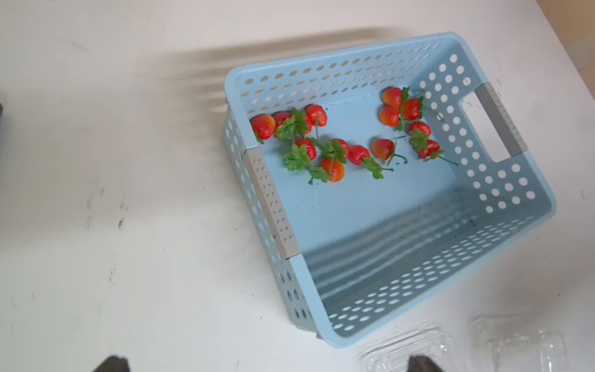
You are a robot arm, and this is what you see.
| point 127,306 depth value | 255 millimetres. |
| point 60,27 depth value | 303 millimetres. |
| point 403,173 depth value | 406 millimetres. |
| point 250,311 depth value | 291 millimetres. |
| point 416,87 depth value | 446 millimetres. |
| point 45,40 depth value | 294 millimetres. |
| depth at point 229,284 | 291 millimetres. |
